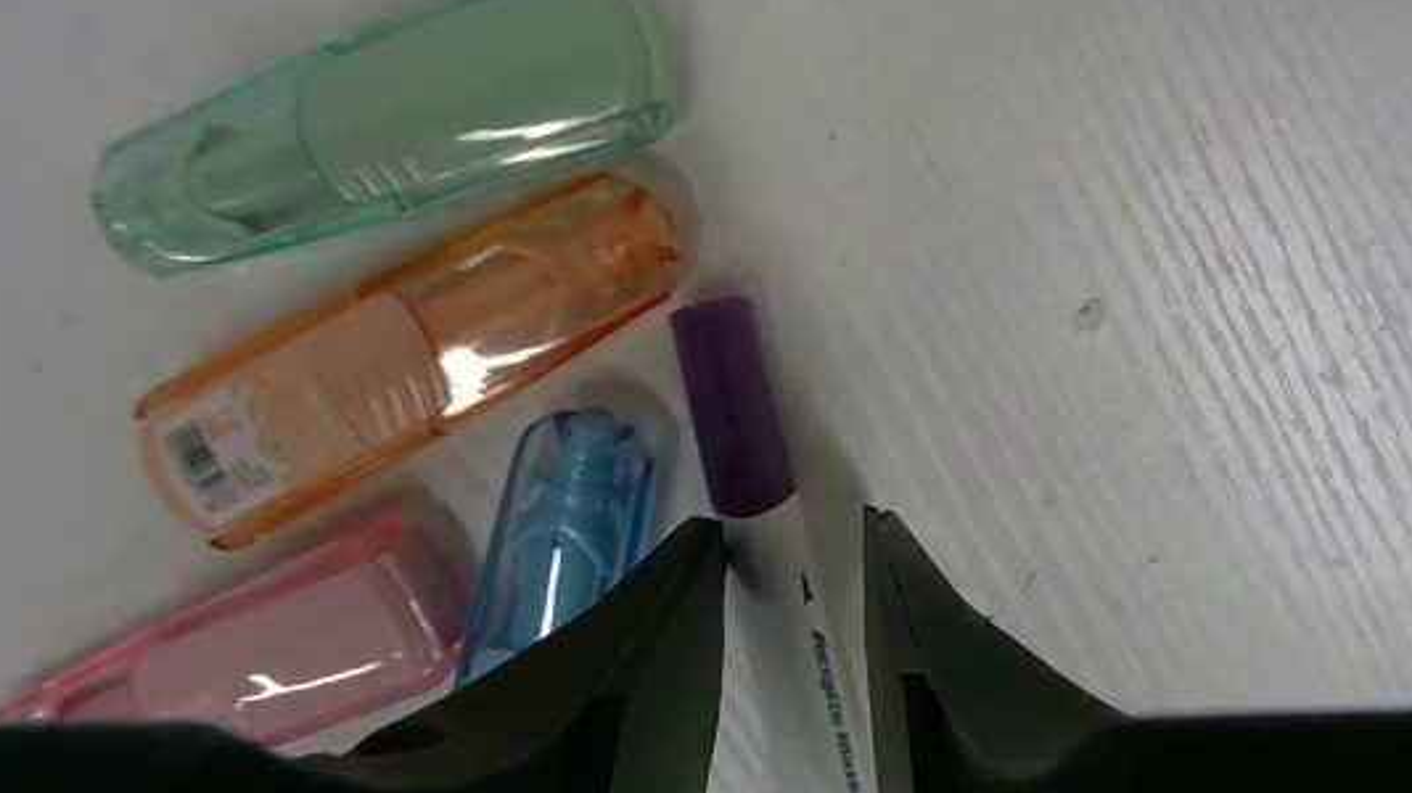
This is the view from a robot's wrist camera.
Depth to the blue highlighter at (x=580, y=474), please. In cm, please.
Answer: 14.9 centimeters
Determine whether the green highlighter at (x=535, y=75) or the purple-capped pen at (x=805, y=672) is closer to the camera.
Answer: the green highlighter
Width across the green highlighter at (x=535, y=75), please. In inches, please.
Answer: 0.9 inches
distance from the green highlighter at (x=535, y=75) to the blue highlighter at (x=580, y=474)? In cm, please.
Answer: 5.5 centimeters
